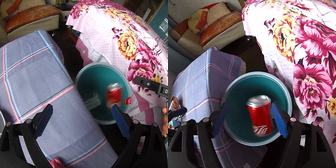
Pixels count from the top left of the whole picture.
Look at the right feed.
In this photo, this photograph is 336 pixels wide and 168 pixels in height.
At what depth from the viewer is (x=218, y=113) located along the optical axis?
0.083 m

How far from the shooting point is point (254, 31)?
1.184 ft

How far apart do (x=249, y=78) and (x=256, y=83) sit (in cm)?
4.2

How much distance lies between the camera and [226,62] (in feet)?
1.409

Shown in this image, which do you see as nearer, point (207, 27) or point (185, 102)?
point (185, 102)

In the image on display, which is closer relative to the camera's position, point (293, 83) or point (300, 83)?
point (300, 83)

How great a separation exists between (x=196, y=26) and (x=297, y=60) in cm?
138.8

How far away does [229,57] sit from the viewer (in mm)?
444

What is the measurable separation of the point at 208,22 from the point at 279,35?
1.319 m

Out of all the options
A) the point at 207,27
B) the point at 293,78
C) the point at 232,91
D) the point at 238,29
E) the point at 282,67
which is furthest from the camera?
the point at 207,27

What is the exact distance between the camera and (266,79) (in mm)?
269

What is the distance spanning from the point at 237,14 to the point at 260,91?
3.167ft

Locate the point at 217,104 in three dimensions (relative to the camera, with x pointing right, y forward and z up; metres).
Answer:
(-0.117, 0.248, -0.068)

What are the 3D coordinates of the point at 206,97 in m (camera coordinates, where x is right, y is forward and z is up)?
(-0.148, 0.234, -0.043)

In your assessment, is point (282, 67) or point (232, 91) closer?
point (282, 67)

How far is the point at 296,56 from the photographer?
147 mm

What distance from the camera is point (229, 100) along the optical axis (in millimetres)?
297

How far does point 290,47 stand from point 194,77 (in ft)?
1.292

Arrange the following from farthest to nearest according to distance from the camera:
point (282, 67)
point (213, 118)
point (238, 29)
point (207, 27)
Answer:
point (207, 27)
point (238, 29)
point (282, 67)
point (213, 118)

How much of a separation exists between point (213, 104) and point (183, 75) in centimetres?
38.8

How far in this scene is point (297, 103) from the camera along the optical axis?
0.194 metres

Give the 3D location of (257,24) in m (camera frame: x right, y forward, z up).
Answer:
(0.025, 0.263, 0.238)

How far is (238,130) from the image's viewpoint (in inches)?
9.93
